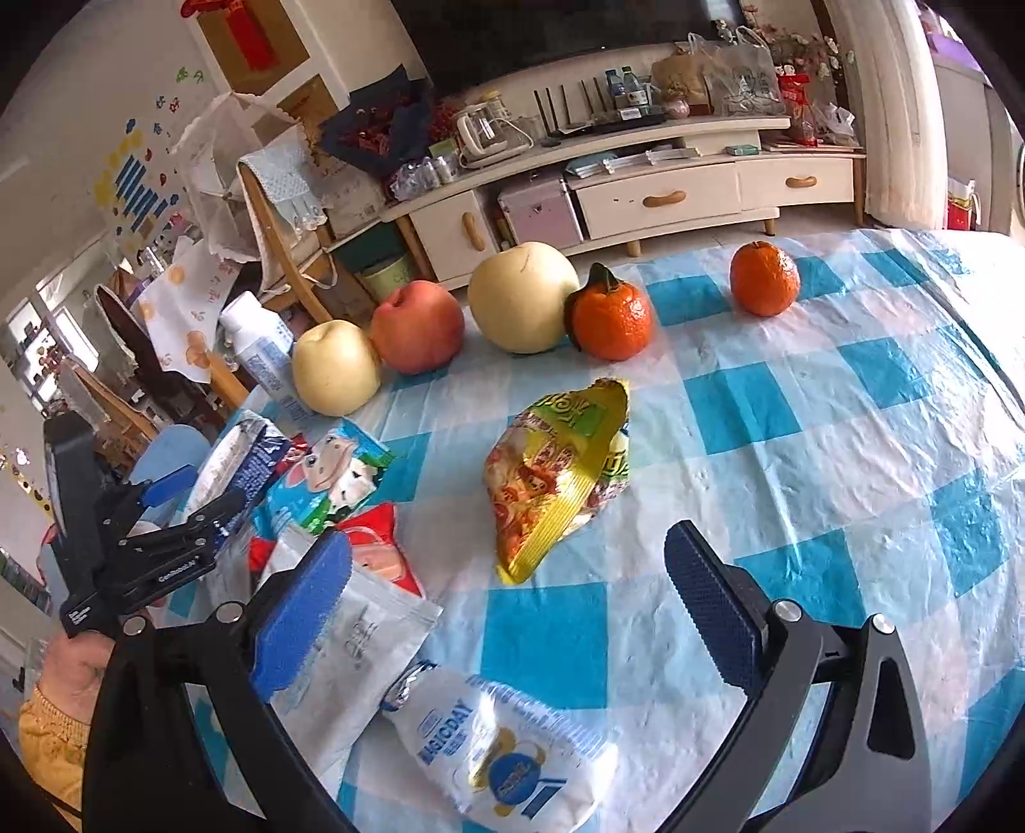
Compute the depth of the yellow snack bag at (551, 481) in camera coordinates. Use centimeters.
About 16.3 cm.

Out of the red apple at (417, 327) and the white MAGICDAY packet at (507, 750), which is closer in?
The white MAGICDAY packet.

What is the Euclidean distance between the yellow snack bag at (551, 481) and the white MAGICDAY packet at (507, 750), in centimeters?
About 11.2 cm.

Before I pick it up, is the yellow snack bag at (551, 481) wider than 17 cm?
No.

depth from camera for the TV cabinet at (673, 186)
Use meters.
About 1.002 m.

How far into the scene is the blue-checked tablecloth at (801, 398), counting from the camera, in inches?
About 6.8 in.

